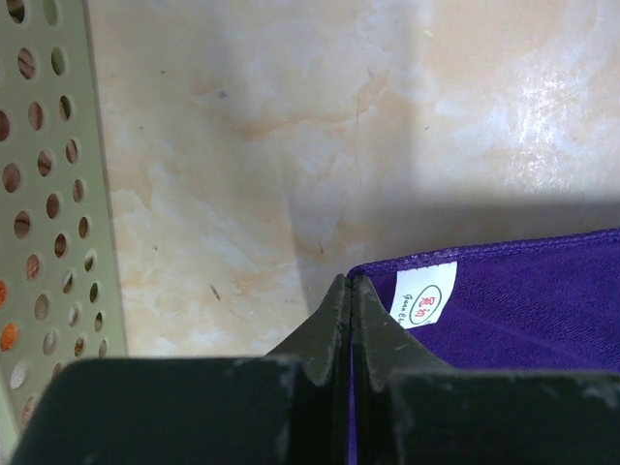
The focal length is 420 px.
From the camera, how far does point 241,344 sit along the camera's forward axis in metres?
0.217

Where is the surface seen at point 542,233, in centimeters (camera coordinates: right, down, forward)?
(10.4, 0.1, 17.8)

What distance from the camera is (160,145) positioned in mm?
177

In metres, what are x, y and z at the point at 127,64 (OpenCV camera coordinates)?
(-0.068, -0.063, 0.165)

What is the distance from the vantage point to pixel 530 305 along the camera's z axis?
183mm

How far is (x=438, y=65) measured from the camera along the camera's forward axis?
15.3 cm

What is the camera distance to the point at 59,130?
0.148 metres

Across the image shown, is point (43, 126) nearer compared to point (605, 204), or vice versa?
point (43, 126)

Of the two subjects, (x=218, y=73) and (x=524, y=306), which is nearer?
(x=218, y=73)

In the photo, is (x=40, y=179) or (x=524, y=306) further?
(x=524, y=306)

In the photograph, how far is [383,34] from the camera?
0.495 ft

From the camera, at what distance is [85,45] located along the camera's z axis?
15.7cm

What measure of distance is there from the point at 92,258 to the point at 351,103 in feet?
0.400

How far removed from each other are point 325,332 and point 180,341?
0.147 meters

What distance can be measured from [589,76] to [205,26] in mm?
145

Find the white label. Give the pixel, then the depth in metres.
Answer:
(424, 295), 0.166 metres

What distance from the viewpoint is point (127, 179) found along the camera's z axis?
184mm

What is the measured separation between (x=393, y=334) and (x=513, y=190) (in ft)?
0.370
